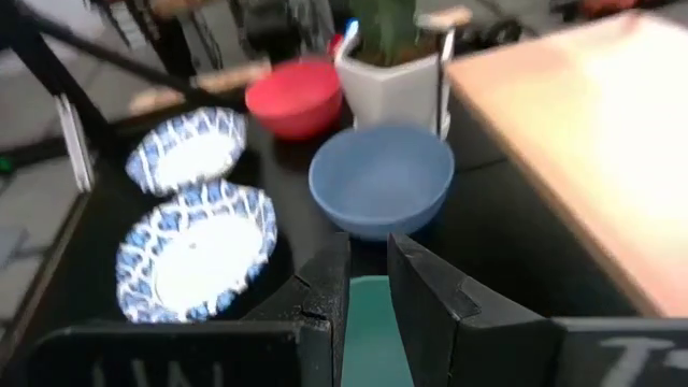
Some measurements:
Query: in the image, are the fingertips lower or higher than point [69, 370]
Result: higher
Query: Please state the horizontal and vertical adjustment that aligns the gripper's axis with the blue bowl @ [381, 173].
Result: right: 3.4 cm and down: 7.0 cm
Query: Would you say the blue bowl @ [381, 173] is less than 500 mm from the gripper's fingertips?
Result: yes
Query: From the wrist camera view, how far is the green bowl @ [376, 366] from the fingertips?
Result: 22.8 cm
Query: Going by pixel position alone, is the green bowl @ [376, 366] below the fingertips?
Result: yes
